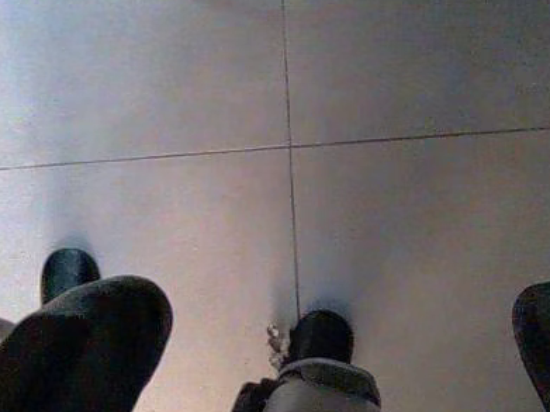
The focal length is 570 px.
Q: How far does the point at (244, 103) lie from the point of view of this shot, in inches? Tell me briefly.
A: The distance from the camera to the point at (244, 103) is 25.4in.
Q: At what distance from the camera does the point at (61, 317) appear, in inches? Tell me briefly.
A: Seen from the camera, the point at (61, 317) lies at a depth of 3.1in.
Q: How far is the point at (357, 131) away from the point at (244, 103), in inches? Tell me briefly.
A: A straight line from the point at (357, 131) to the point at (244, 103) would be 5.1in long.
Q: The point at (518, 311) — depth, in inches? Tell me briefly.
A: From the lens, the point at (518, 311) is about 4.0in away.
